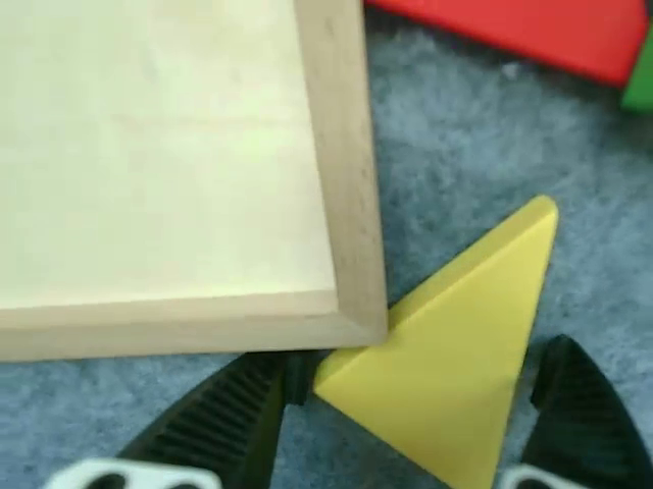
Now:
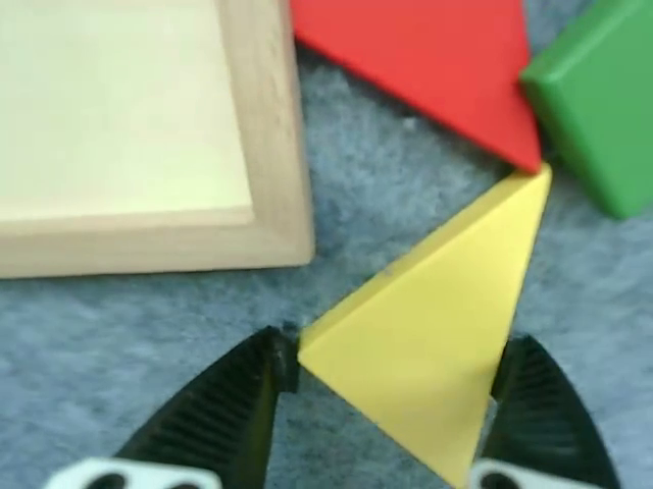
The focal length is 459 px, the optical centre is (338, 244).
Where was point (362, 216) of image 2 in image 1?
[463, 180]
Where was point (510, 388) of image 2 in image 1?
on the gripper
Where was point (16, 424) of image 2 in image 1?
hidden
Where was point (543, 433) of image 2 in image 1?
on the gripper
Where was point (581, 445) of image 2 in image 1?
on the gripper
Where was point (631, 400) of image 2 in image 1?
out of view
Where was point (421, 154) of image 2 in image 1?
[520, 99]
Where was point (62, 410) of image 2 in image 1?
hidden
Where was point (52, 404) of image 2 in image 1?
hidden
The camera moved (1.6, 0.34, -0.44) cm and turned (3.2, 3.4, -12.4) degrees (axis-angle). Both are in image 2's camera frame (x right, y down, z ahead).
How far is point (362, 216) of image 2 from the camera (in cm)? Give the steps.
In image 1: (463, 180)
Lens distortion: small
With the camera's turn undone = (463, 180) rotated by (-3.2, -3.4, 12.4) degrees = (442, 231)
Disparity in x = 442 - 362 = 80 px
Pixels from centre = 442 - 338 = 104 px
Depth = (focal length × move right - pixels from centre × move ahead) / disparity = (459 × 1.6 - 104 × (-0.44)) / 80 = (734.4 - (-45.76)) / 80 = 780.16 / 80 = 9.8 cm
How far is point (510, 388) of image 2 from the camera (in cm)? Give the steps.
In image 1: it moves with the camera, so can't triangulate
Estimated depth ≈ 9.3 cm
